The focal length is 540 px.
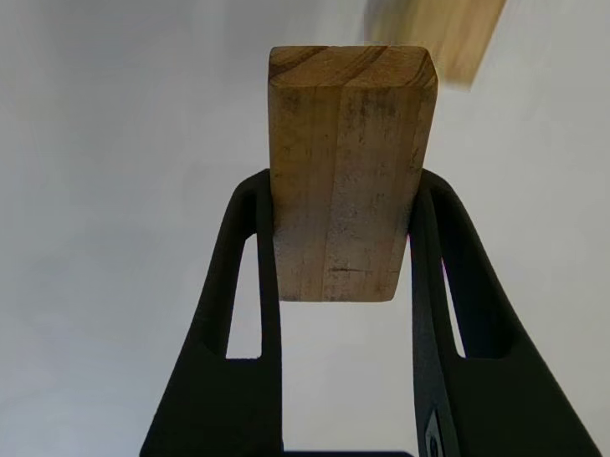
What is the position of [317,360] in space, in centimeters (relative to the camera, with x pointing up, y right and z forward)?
(-8.0, 0.7, 33.1)

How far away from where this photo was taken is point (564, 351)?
1.175ft

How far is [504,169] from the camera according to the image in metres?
0.279

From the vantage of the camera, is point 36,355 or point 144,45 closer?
point 144,45

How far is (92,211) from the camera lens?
25.9 cm

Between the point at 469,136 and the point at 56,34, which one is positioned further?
the point at 469,136

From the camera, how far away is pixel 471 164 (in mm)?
274

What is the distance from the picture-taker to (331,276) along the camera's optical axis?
0.442 feet

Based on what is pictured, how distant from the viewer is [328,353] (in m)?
0.329

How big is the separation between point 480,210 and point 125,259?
0.614 ft

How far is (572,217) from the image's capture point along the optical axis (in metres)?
0.301

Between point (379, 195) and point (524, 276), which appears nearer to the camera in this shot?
point (379, 195)

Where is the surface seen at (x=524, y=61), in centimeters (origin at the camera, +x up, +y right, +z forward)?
(7.7, 10.1, 24.9)

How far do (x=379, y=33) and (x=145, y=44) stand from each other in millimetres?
100

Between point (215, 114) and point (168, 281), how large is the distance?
0.315 ft

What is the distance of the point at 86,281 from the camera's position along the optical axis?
0.278 meters

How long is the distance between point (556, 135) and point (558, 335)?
14.2 cm
